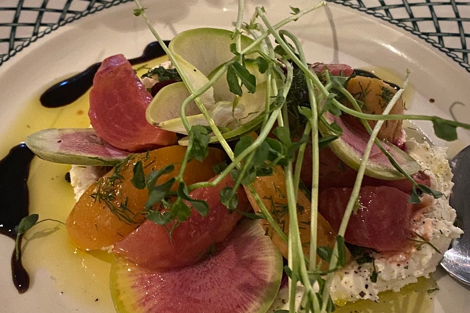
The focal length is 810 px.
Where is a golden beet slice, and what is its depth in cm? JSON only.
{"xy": [125, 199], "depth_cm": 25.1}
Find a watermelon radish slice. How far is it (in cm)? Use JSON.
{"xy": [200, 293], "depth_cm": 24.0}
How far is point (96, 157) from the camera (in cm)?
26.1
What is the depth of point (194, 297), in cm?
23.9
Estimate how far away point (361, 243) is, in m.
0.246
